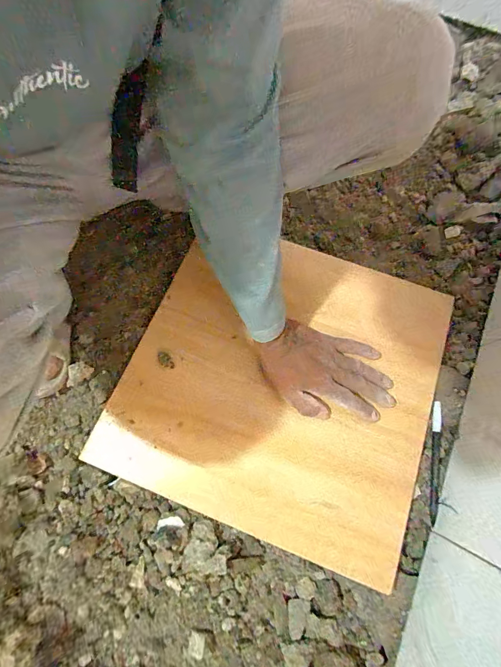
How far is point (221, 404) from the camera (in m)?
0.477
